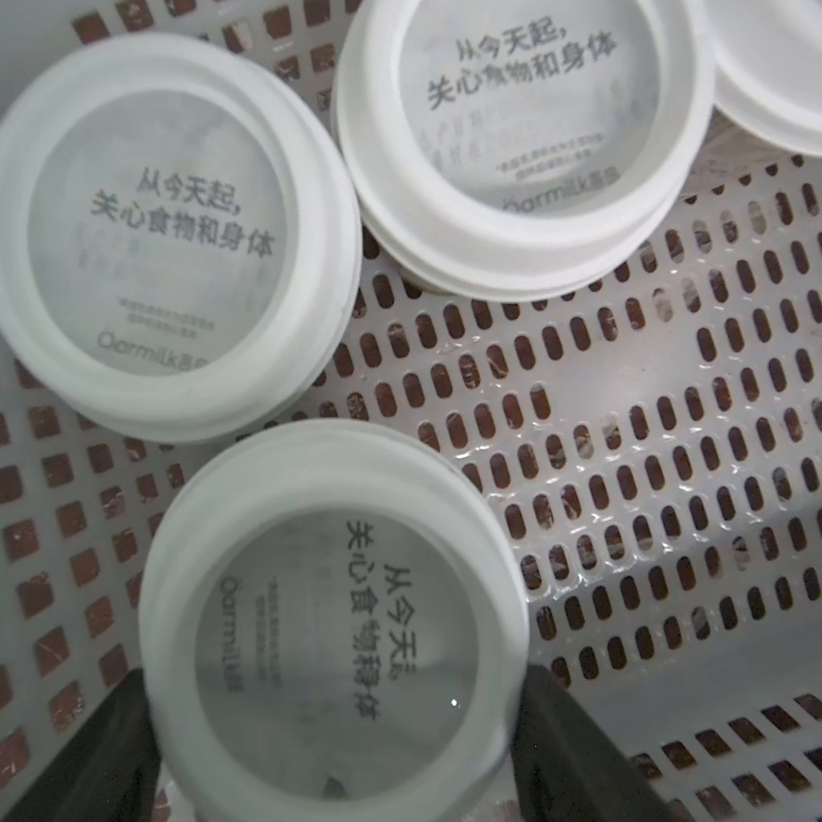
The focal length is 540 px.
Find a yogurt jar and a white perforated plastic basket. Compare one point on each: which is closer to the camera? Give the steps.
Yogurt jar: pixel (171, 225), depth ≈ 10.2 cm
White perforated plastic basket: pixel (776, 442), depth ≈ 17.6 cm
Depths: 10.2 < 17.6
Closer to the camera: yogurt jar
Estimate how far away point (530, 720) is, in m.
0.084
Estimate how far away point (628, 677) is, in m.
0.173
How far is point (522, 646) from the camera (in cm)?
9.0
